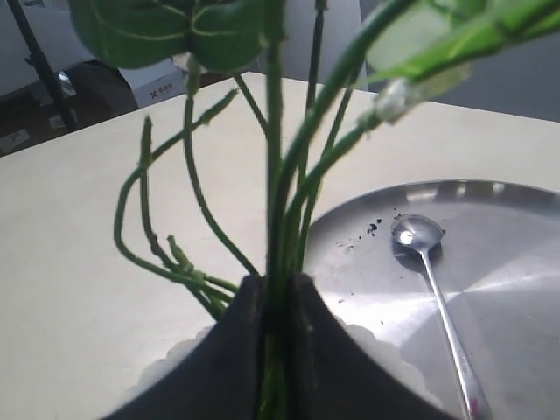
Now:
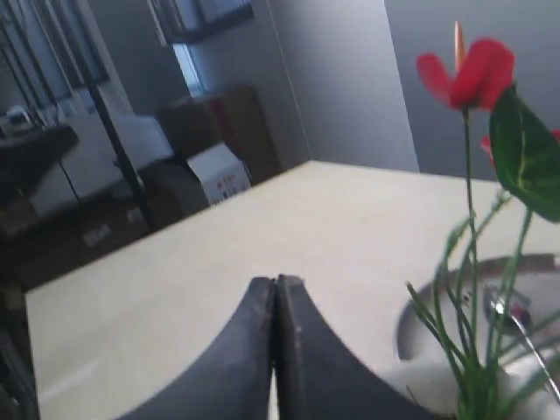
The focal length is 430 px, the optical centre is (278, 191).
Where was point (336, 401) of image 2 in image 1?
on the gripper
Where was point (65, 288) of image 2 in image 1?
out of view
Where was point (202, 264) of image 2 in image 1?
[99, 178]
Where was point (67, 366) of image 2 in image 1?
out of view
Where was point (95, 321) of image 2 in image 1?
out of view
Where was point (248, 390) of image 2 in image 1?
on the gripper
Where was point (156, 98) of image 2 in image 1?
out of view
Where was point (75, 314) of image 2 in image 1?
out of view
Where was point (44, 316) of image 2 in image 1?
out of view
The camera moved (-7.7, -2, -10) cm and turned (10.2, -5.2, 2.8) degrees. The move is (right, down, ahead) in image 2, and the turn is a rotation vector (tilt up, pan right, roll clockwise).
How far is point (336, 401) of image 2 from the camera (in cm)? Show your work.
Same point in image 1: it moves with the camera, so can't triangulate
Depth by eye ≈ 6.3 cm
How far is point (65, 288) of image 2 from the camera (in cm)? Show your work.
Same point in image 1: out of view, so can't triangulate
Depth by eye ≈ 90.8 cm
